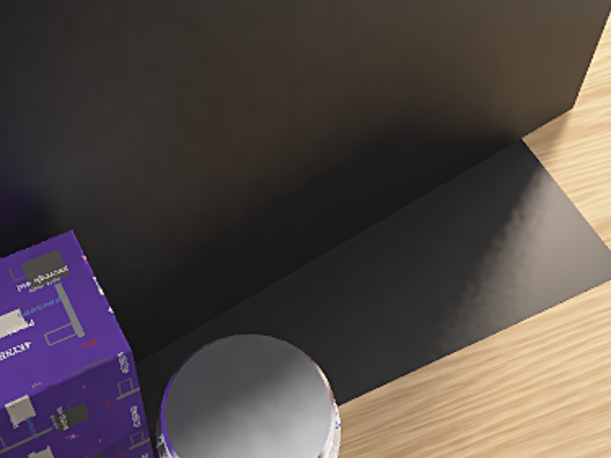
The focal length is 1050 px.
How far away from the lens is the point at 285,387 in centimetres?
48.2

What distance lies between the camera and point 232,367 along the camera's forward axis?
19.13 inches

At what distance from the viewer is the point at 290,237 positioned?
1.982ft

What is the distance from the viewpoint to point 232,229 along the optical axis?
0.555m

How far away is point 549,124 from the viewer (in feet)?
2.340

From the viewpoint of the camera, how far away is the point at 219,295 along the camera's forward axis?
0.603 metres

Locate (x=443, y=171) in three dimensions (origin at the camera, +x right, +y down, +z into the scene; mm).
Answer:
(87, -36, 668)

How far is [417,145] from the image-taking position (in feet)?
2.027

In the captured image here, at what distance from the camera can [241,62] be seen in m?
0.454

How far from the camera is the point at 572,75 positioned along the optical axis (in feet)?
2.232
